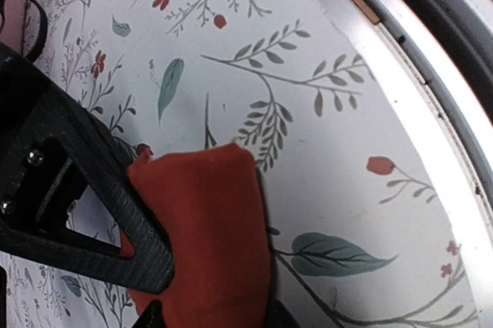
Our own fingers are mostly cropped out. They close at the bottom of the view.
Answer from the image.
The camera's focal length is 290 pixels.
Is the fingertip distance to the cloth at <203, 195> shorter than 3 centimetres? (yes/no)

No.

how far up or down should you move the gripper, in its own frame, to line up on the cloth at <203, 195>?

Up: 4.3 centimetres.

